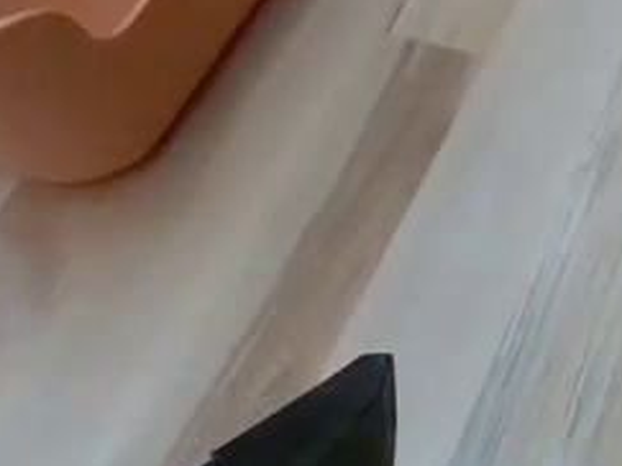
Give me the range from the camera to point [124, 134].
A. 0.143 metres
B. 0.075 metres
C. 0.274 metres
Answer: C
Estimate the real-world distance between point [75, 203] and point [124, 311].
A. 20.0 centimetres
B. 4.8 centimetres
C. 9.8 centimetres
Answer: B
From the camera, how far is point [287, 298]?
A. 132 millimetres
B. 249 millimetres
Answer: B
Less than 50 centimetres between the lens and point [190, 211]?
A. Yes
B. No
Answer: A
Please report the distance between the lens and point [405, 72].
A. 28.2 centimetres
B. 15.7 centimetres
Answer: A
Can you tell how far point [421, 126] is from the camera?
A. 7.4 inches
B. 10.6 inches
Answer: B
